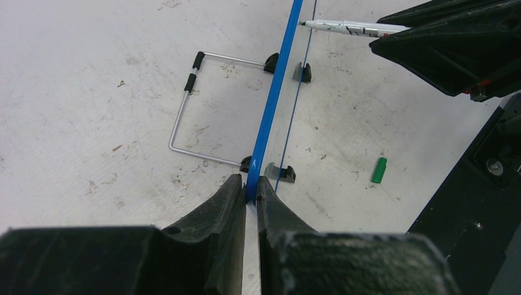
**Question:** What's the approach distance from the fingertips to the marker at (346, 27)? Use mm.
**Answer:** 127

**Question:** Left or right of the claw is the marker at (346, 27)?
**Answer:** right

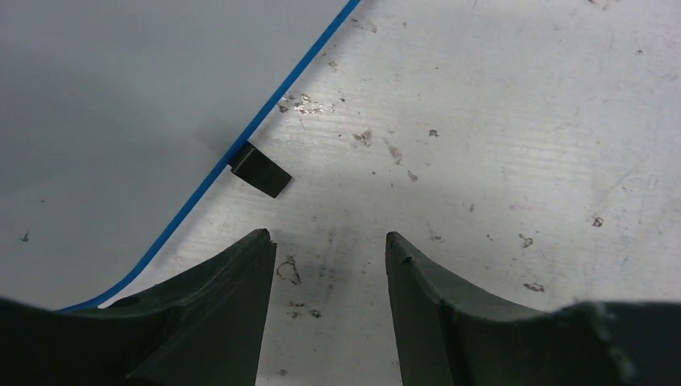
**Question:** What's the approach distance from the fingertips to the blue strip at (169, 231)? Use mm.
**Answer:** 9

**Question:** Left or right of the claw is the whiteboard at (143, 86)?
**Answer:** left

